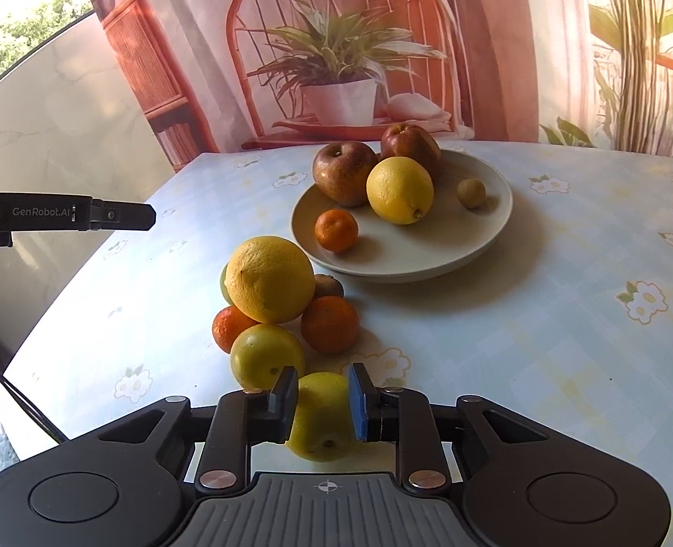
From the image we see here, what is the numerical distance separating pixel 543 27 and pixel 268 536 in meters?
0.582

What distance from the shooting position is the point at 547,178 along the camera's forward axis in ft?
1.044

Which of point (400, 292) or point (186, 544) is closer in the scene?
point (186, 544)

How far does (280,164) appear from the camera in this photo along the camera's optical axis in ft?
1.618

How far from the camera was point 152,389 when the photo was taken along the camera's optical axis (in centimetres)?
24.9

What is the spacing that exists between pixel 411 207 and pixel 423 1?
0.365 meters

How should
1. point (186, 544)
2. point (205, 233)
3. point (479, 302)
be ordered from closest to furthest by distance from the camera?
point (186, 544)
point (479, 302)
point (205, 233)

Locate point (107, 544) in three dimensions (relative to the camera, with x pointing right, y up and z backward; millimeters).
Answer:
(-34, -40, -32)

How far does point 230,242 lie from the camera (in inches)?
14.69

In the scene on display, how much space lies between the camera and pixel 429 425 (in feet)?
0.252

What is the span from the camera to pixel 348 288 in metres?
0.274

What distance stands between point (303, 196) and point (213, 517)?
0.323 metres

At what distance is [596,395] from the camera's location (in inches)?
6.16

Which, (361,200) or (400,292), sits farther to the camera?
(361,200)

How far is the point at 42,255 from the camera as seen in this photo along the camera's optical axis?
873mm

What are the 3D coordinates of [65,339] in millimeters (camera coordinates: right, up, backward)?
(-329, -76, -336)

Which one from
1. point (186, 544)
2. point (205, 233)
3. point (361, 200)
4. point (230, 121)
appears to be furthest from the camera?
point (230, 121)

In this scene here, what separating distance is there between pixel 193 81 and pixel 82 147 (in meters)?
0.493

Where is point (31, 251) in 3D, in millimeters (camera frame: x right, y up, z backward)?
(-990, 91, -840)

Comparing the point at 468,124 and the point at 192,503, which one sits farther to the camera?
the point at 468,124

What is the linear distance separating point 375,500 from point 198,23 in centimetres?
74.2

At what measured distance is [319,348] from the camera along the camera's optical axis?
22.4 cm

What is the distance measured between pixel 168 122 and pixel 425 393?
0.820 metres
